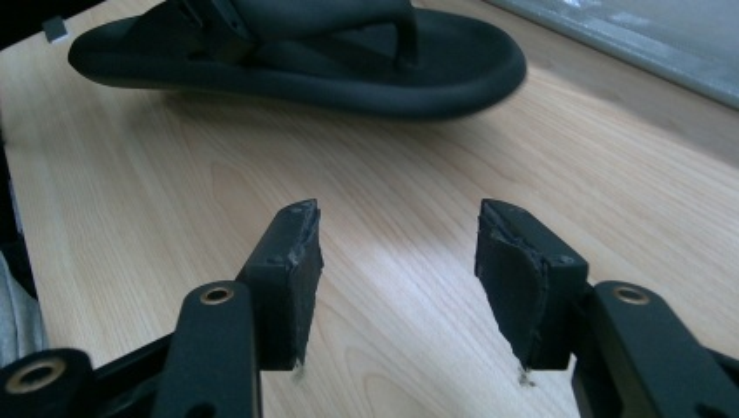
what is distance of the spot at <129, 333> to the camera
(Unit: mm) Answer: Roughly 201 mm.
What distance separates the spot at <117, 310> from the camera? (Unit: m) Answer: Roughly 0.210 m.
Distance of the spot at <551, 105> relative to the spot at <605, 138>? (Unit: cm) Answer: Roughly 3.9 cm.
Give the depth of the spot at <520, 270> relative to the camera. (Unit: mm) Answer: Roughly 80 mm.
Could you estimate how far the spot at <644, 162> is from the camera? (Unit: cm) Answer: Roughly 20.9 cm.
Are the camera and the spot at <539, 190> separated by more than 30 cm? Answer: No.
